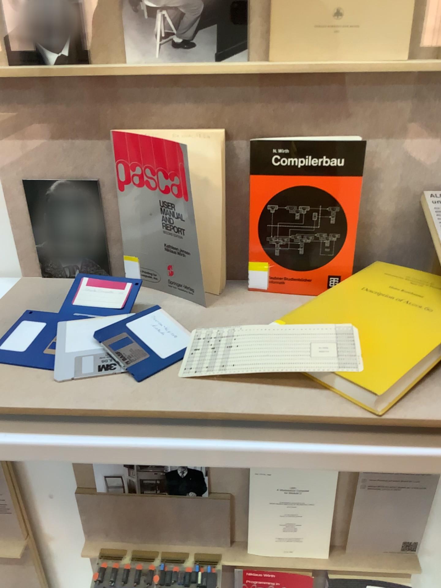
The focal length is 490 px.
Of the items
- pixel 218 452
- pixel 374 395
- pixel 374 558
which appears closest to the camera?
pixel 374 395

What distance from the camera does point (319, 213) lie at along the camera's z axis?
635 mm

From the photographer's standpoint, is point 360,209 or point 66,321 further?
point 360,209

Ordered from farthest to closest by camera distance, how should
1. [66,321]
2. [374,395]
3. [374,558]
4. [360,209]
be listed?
[374,558] > [360,209] > [66,321] > [374,395]

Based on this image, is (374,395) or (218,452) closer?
(374,395)

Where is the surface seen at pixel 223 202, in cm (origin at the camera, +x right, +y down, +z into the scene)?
(0, -12, 68)

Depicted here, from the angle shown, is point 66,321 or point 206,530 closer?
point 66,321

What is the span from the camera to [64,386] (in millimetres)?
497

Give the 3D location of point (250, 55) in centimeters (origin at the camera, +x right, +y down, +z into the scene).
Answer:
(4, -28, 59)

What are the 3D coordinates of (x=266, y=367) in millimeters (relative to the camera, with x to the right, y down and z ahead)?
(49, 83, 507)

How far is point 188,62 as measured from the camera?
0.60 m

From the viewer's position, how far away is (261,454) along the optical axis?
1.57 ft

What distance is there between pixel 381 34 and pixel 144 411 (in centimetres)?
50

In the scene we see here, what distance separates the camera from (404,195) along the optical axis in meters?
0.65

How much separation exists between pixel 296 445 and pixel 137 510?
0.68 m

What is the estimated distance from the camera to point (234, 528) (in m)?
1.04

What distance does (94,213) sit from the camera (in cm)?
69

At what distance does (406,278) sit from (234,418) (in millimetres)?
311

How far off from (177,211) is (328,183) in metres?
0.19

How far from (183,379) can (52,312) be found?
218mm

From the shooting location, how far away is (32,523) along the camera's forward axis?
3.59 ft

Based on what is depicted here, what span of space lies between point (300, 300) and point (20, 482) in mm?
767

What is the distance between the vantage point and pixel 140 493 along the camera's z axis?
1004 mm
